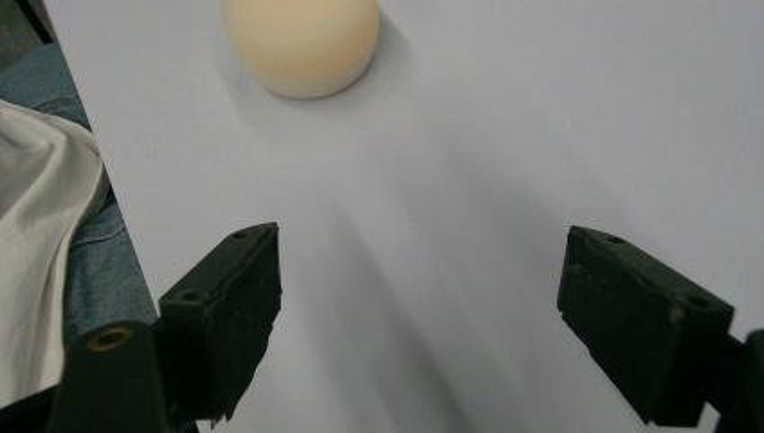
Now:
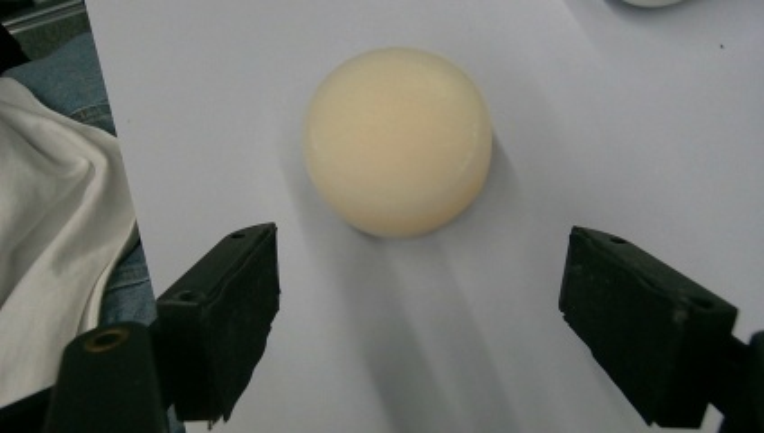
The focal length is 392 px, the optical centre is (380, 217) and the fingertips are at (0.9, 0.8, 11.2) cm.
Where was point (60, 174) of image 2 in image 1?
[21, 149]
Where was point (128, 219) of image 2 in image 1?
[90, 184]
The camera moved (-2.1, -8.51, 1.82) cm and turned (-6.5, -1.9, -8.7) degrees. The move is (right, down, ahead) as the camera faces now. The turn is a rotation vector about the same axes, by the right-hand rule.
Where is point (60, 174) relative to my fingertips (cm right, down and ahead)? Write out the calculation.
Match in image 1: (21, 149)
Lens distortion: small
Without the rotation = (21, 149) rotated by (6.5, 1.9, 8.7) degrees = (50, 51)
Shift in y = 51 - 174 = -123 px
Pixels from centre = 51 - 217 = -166 px
Depth = (focal length · move down - pixels from centre · move ahead) / shift = (392 · (-8.51) - (-166) · 1.82) / (-123) = (-3335.92 - (-302.12)) / (-123) = -3033.8 / (-123) = 24.7 cm
Right of the camera ≈ -20.4 cm
Down from the camera ≈ -2.8 cm
From the fingertips = (right, down, depth) - fingertips = (-20.4, -2.8, 24.7) - (0.9, 0.8, 11.2) = (-21.3, -3.6, 13.5) cm
Would the fingertips close on that exact spot? no
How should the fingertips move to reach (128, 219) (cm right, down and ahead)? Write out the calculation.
Match in image 1: (90, 184)
Lens distortion: small
Without the rotation = (90, 184) rotated by (6.5, 1.9, 8.7) degrees = (115, 97)
Shift in y = 97 - 219 = -122 px
Pixels from centre = 97 - 217 = -120 px
Depth = (focal length · move down - pixels from centre · move ahead) / shift = (392 · (-8.51) - (-120) · 1.82) / (-122) = (-3335.92 - (-218.4)) / (-122) = -3117.52 / (-122) = 25.6 cm
Right of the camera = (x - centre x) · depth / focal length = (128 - 380) · 25.6 / 392 = -16.5 cm
Down from the camera = (y - centre y) · depth / focal length = (219 - 217) · 25.6 / 392 = 0.1 cm
From the fingertips = (right, down, depth) - fingertips = (-16.5, 0.1, 25.6) - (0.9, 0.8, 11.2) = (-17.4, -0.7, 14.4) cm
Would the fingertips close on that exact spot? no
